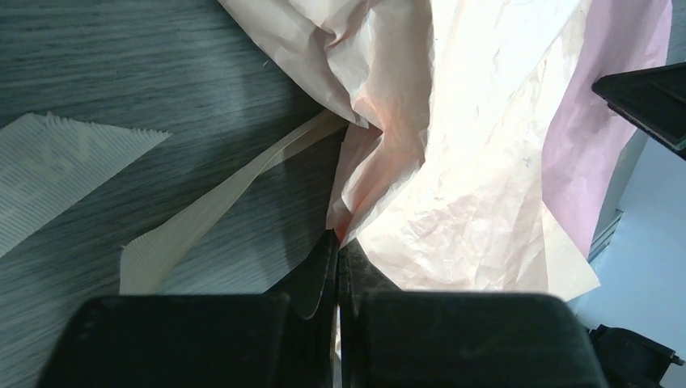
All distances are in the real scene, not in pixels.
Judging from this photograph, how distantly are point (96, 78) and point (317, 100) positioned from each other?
2.61 inches

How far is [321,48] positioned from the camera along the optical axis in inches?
4.54

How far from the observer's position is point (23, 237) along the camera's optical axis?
97mm

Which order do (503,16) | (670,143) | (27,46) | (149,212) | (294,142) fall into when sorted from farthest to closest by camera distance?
(670,143), (503,16), (294,142), (149,212), (27,46)

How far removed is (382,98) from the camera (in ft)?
0.414

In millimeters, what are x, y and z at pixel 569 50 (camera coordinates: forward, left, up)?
(209, -137, 87)

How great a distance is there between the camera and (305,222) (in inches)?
6.36

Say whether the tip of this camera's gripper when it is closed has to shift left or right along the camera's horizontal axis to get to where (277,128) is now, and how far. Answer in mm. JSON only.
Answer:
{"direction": "left", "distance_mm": 22}

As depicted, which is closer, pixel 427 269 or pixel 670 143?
pixel 427 269

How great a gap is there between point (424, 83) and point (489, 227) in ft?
0.468

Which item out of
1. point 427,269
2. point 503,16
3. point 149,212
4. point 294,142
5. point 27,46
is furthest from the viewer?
point 427,269

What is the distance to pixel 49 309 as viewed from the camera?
0.109 meters

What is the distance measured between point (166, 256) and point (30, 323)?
42 millimetres

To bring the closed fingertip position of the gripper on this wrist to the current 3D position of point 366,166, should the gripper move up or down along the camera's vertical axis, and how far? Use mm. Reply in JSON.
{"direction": "up", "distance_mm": 29}

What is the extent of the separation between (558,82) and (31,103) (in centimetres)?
25.4

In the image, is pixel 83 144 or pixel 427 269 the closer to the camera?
pixel 83 144

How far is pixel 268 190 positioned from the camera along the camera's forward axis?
0.143m

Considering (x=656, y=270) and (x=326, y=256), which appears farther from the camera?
(x=656, y=270)

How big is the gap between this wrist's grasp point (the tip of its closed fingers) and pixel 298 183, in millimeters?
28

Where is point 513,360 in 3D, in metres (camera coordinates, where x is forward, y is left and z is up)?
(0.030, -0.015, -0.014)

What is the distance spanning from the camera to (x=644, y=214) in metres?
0.610

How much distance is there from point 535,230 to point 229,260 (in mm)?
224

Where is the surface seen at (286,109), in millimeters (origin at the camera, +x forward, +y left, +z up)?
(133, 21, 32)

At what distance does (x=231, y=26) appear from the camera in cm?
10.9

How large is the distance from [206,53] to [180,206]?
52 mm

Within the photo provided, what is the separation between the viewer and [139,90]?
0.101m

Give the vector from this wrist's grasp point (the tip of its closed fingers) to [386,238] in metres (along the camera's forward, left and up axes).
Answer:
(0.030, -0.025, -0.004)
